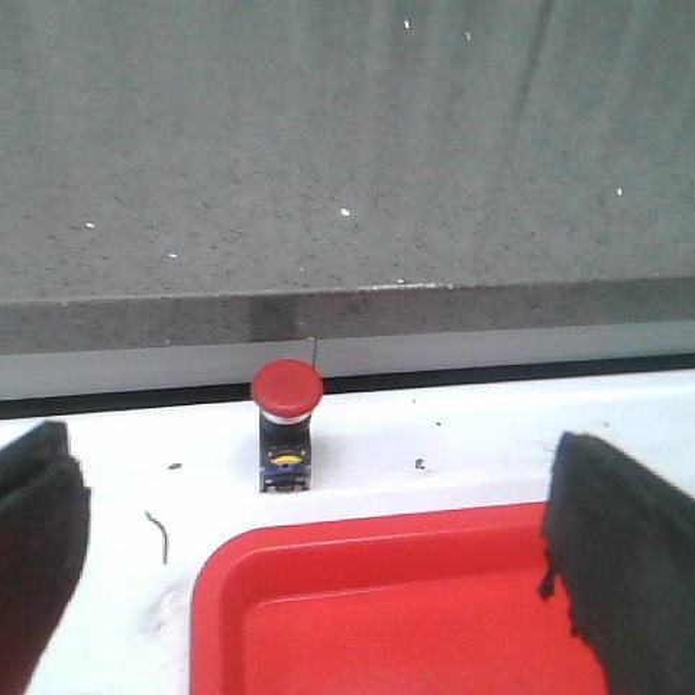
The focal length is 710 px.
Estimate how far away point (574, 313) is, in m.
0.45
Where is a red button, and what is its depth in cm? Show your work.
Position in the image: (285, 384)
Edge pixels: (252, 388), (322, 388)
Span in the image = 322 - 252 = 70 px
Real span ≈ 3.7 cm
Distance = focal length · real span / span in the image = 710 · 3.7 / 70 = 37.5 cm
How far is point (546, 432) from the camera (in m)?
0.46
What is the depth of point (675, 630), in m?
0.08
